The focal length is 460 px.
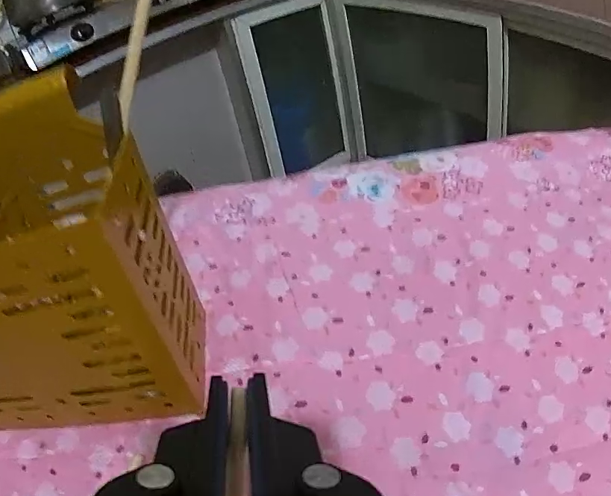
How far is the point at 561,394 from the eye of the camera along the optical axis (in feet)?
0.662

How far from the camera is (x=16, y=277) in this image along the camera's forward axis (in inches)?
5.99

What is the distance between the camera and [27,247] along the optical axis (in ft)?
0.473

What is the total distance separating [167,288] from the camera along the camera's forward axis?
0.210 metres

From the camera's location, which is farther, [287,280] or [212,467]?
[287,280]

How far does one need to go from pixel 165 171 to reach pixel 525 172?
1017 mm

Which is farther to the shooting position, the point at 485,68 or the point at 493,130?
the point at 493,130

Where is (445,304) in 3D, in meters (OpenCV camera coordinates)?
(0.082, 0.032, 0.257)

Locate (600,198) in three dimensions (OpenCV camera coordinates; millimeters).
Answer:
(235, -40, 307)

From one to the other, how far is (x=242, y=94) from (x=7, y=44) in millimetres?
750

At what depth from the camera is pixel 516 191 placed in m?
0.324

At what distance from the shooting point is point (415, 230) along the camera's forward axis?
306 mm

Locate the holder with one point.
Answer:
(54, 300)

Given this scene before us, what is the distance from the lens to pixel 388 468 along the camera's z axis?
189mm

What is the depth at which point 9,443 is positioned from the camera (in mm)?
214

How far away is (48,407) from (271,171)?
1170 mm

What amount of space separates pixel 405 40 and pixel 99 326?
110.3cm

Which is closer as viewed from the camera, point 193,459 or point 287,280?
point 193,459
